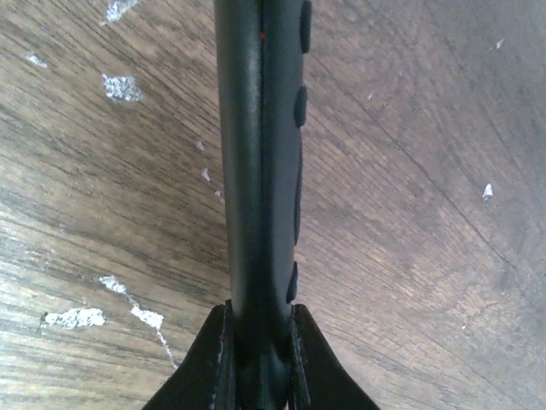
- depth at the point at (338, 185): 12 cm
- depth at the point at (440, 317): 18 cm
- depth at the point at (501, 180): 17 cm
